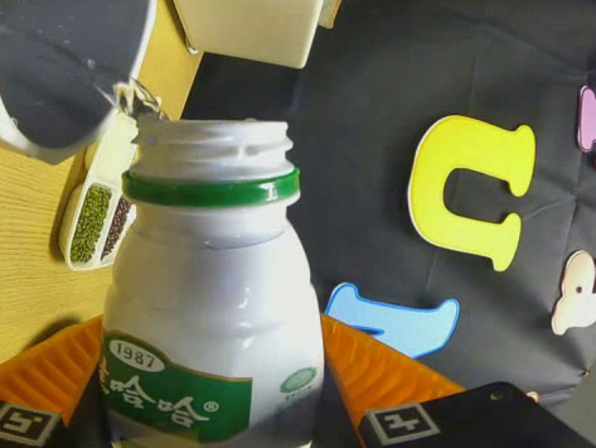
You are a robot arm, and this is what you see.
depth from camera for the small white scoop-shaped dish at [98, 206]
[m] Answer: Looks like 0.374 m.
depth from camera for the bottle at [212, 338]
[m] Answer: Looks like 0.087 m.
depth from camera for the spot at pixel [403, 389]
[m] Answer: Looks like 0.102 m.
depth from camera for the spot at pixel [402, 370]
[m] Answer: Looks like 0.113 m.
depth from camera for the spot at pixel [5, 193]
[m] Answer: Looks like 0.234 m.
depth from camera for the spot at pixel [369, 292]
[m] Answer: Looks like 0.774 m.
